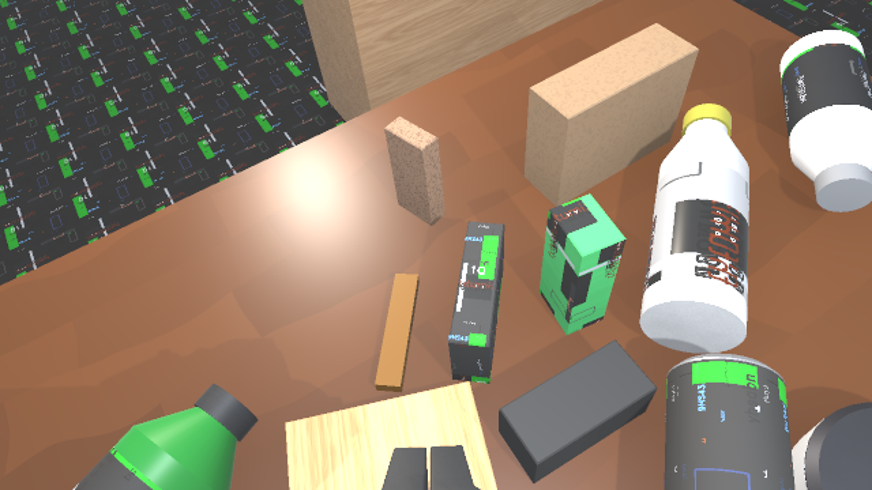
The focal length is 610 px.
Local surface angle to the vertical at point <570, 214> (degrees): 90
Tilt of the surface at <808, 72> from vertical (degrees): 44
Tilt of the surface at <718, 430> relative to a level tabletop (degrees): 23
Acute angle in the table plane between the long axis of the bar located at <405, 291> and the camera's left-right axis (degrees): 83
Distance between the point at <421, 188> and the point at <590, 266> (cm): 13
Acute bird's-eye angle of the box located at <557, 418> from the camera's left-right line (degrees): 30
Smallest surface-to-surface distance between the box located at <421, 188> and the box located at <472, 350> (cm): 4
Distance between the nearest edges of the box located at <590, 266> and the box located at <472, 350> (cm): 2
